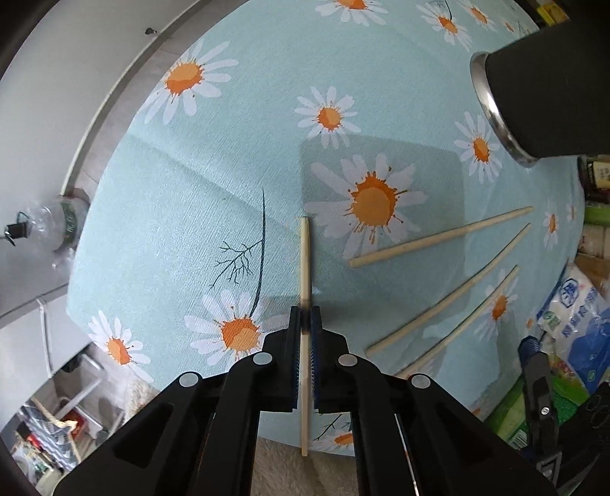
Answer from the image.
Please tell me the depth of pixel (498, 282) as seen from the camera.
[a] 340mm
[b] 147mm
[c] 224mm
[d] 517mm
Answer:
b
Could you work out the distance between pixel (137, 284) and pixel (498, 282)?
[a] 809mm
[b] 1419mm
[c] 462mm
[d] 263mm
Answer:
d
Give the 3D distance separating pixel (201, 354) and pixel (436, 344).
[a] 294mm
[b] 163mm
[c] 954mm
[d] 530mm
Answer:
b
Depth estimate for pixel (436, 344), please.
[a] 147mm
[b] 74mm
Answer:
a
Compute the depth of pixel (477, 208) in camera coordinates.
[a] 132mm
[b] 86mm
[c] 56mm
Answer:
a
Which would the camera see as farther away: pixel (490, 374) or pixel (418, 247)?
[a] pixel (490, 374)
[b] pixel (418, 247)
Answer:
a
